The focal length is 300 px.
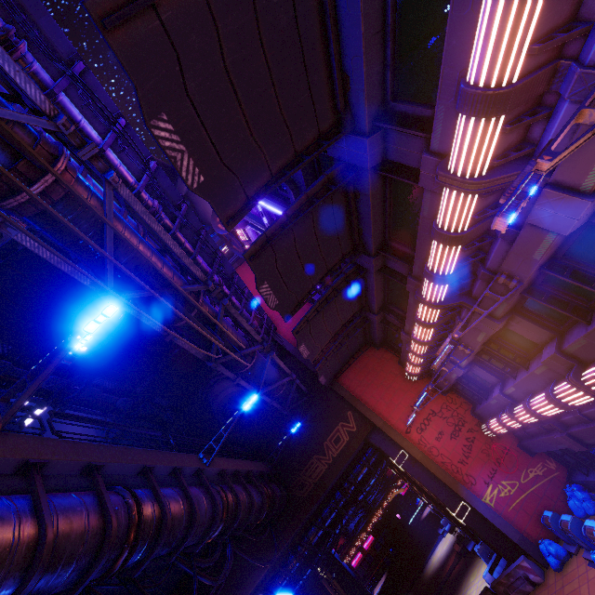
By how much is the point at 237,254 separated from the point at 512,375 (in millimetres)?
21421

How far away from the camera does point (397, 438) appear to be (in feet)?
55.8

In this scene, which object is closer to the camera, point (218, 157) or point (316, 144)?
point (218, 157)

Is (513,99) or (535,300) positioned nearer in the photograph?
(513,99)

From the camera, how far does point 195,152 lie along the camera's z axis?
18.1 feet

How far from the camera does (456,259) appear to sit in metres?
8.18

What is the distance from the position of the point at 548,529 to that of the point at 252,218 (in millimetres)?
21278

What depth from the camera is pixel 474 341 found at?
1123cm

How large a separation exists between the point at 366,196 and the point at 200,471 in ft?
38.1

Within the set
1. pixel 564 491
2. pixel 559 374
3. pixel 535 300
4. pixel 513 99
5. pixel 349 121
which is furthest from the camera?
pixel 564 491

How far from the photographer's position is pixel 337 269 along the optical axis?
16.4m

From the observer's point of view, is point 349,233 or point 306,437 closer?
point 349,233

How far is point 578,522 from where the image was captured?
1147 cm

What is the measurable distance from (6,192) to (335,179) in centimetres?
731

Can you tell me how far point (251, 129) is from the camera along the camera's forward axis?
6164 mm

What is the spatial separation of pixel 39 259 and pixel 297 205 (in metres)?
8.97

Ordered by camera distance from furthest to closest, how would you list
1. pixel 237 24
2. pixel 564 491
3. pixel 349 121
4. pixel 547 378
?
pixel 564 491, pixel 547 378, pixel 349 121, pixel 237 24

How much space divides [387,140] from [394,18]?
2429 mm

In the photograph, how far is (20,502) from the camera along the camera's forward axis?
17.9 feet

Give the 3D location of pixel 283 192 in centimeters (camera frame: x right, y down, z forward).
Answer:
(-69, -499, 1419)

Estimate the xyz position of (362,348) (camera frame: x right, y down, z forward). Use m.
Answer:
(4.42, 3.46, 20.34)

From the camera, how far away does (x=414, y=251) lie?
10703mm

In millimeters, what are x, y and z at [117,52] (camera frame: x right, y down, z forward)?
(-2454, -3342, 4059)
